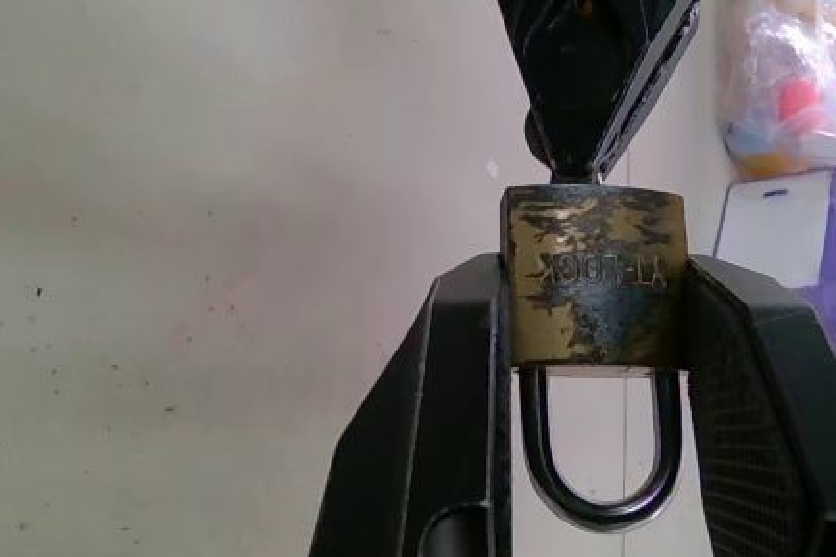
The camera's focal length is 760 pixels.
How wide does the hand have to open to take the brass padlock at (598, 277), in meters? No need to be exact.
The brass padlock at (598, 277) measures 0.02 m across.
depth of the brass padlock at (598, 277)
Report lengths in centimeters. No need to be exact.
In this image, the depth of the brass padlock at (598, 277) is roughly 10 cm.
